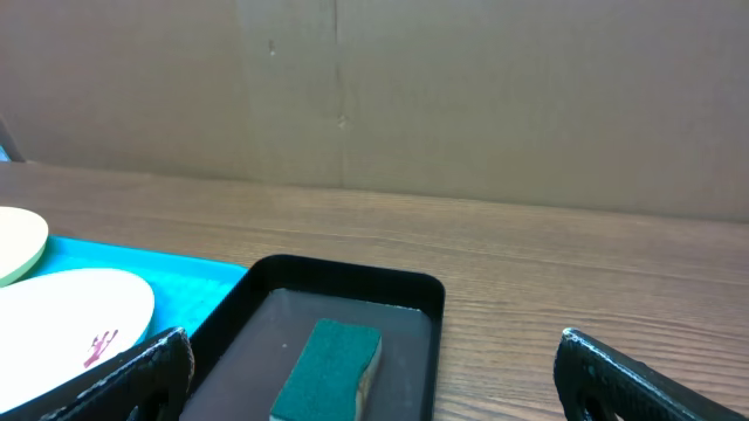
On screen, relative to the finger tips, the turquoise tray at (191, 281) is higher.
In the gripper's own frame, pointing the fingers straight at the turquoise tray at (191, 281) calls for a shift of 20 cm left and 17 cm down.
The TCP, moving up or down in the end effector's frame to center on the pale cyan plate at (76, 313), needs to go 17 cm down.
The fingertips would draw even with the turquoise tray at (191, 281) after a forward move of 27 cm.
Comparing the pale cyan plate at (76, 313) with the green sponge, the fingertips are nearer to the green sponge.
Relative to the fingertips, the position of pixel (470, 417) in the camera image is lower.
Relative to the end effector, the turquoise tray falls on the left.
